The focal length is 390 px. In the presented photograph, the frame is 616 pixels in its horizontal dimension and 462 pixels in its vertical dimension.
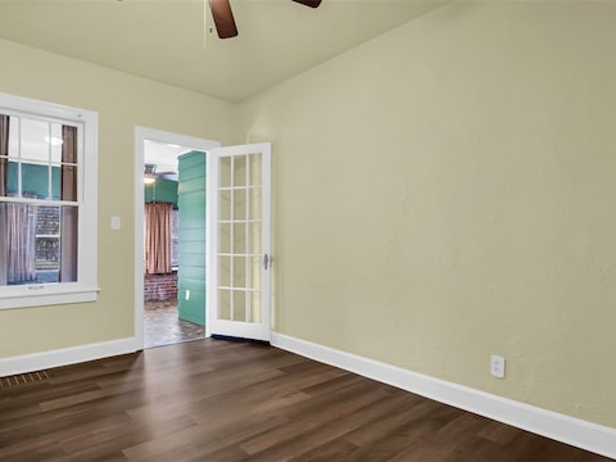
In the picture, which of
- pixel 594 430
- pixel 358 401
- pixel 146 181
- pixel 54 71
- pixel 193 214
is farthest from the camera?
pixel 146 181

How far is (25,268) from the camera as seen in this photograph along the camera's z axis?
3280mm

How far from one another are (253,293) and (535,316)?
2748 millimetres

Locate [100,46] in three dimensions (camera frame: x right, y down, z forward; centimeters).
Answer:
(-174, -154, 323)

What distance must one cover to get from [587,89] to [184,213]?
15.8 ft

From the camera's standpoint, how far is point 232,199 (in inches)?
173

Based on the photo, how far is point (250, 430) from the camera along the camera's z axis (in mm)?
2265

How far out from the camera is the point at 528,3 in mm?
2385

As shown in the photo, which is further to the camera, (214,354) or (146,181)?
(146,181)

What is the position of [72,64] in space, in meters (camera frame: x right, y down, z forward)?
(-2.11, -1.49, 3.44)

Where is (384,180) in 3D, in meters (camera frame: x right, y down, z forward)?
(0.60, -0.40, 3.14)

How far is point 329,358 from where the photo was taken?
3.49 m

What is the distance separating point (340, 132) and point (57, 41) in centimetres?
246

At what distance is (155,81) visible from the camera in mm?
3934

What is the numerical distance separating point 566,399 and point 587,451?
9.8 inches

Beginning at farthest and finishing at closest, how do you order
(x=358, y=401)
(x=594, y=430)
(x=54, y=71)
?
(x=54, y=71), (x=358, y=401), (x=594, y=430)

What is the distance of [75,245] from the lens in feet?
11.6

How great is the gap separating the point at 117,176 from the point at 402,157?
2.62 m

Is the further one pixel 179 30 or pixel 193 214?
pixel 193 214

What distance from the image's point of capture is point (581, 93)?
2189 millimetres

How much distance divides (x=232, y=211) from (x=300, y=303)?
4.37ft

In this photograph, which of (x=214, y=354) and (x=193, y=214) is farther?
(x=193, y=214)

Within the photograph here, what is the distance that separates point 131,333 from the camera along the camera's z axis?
376 centimetres
